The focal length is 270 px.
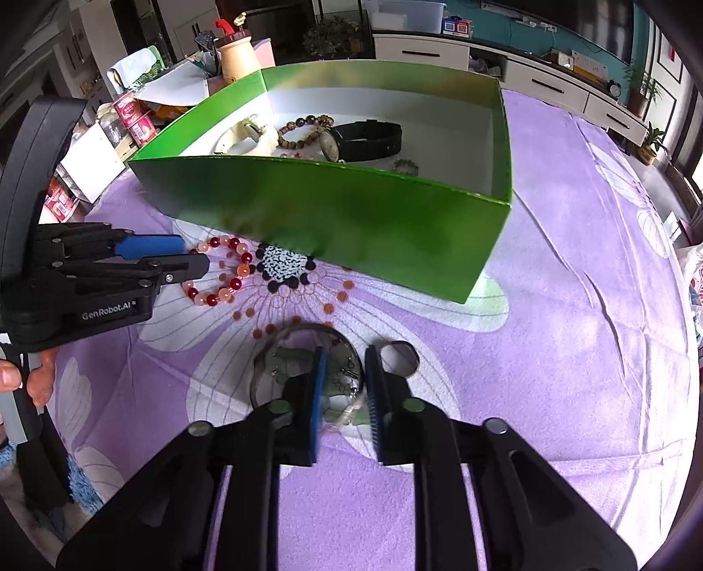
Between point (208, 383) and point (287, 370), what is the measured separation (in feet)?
0.163

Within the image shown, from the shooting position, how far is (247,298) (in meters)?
0.159

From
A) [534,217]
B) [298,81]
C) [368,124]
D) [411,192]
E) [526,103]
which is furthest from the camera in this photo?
[526,103]

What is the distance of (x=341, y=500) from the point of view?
0.316 ft

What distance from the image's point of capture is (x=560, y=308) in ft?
0.424

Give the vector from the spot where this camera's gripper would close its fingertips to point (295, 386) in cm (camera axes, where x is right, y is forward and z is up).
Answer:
(-2.0, -3.6, 0.0)

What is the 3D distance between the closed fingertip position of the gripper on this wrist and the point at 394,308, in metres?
0.037

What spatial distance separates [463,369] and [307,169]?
0.118m

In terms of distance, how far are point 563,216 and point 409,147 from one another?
0.493 feet

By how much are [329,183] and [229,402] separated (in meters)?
0.121

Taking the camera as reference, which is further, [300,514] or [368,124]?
[368,124]

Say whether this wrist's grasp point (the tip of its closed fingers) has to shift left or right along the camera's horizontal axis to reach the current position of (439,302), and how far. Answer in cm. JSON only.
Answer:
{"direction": "right", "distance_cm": 4.9}

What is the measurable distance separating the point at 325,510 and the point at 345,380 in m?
0.068

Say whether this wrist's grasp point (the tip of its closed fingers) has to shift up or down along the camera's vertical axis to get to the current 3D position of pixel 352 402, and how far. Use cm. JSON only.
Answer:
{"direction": "down", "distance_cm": 1.9}

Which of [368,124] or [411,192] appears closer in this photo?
[411,192]

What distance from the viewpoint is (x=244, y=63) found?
0.304 metres

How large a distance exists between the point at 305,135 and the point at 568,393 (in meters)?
0.313

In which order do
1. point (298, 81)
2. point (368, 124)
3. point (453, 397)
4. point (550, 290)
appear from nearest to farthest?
point (453, 397), point (550, 290), point (368, 124), point (298, 81)

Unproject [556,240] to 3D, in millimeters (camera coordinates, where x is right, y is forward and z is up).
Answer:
(156, 155, 34)

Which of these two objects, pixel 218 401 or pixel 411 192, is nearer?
pixel 411 192

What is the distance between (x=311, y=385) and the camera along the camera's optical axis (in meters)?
0.091

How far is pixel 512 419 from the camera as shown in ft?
0.341

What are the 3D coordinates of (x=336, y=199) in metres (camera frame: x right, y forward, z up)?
(-0.005, 0.112, 0.037)

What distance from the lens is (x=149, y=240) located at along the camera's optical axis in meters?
0.156

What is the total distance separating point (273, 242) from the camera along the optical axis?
6.71 inches

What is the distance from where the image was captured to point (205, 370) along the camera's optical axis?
0.137 meters

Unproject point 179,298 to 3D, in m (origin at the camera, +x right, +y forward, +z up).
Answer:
(-0.120, 0.166, -0.009)
